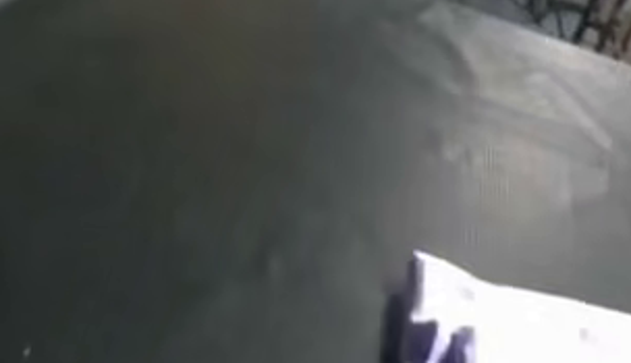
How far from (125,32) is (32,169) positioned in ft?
0.46

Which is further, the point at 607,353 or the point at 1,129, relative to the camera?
the point at 1,129

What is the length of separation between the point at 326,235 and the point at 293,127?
3.42 inches

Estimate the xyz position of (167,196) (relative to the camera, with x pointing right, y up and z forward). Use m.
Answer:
(-0.060, -0.007, 0.303)

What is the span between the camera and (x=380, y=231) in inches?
12.15

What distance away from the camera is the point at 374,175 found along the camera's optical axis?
0.35 meters

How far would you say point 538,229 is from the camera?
0.33m

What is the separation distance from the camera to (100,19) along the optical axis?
0.42m

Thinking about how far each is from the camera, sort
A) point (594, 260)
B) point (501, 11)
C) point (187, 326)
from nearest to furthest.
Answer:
point (187, 326) < point (594, 260) < point (501, 11)

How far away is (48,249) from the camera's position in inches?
10.44

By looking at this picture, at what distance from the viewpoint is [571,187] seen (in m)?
0.37

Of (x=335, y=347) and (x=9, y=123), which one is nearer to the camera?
(x=335, y=347)

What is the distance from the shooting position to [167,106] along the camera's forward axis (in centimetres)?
36.1

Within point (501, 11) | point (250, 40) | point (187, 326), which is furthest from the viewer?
point (501, 11)

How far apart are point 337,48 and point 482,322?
0.822ft

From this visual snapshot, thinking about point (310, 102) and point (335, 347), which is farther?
point (310, 102)

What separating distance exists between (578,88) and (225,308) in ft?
1.15

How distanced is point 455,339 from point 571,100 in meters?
0.28

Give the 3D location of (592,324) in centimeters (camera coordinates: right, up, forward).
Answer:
(11.3, -5.8, 26.1)

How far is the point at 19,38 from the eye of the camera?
0.39 metres

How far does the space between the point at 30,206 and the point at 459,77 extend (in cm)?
28.5

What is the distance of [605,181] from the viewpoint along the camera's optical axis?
38.8 cm

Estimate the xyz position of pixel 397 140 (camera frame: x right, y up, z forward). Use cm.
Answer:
(4.6, 2.3, 37.9)
